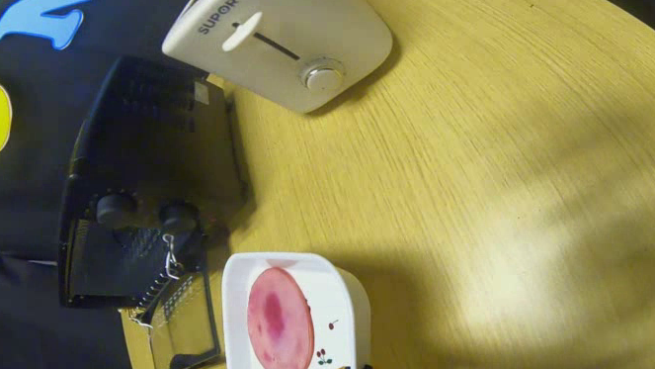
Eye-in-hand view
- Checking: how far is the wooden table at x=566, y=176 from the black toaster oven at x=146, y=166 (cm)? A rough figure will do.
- About 32 cm.
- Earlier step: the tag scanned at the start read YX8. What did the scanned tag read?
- The scanned tag read YX8.
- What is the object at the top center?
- A white toaster
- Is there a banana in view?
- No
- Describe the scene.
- A white SUPOR toaster and a black toaster oven with its door open sit on a light wooden table. Near the bottom is a white container with cherry pictures and a round pink item in it. A dark surface with bright blue and yellow shapes is on the left.
